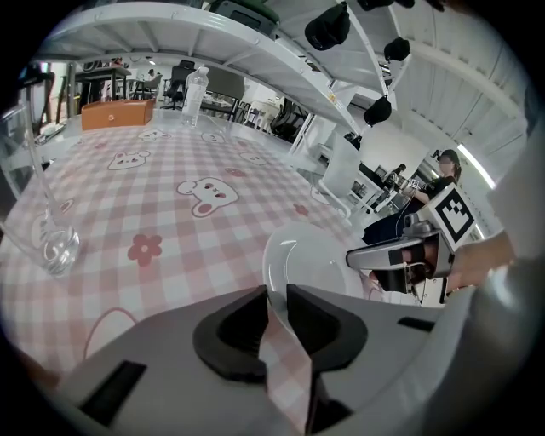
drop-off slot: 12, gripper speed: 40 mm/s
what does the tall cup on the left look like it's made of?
clear glass or plastic
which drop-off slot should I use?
Use drop-off slot 12.
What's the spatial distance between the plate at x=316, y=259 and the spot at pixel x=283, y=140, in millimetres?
1313
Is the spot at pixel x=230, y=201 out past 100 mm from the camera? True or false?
True.
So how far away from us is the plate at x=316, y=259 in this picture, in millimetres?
152
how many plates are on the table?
There is one plate.
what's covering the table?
pink and white checked tablecloth
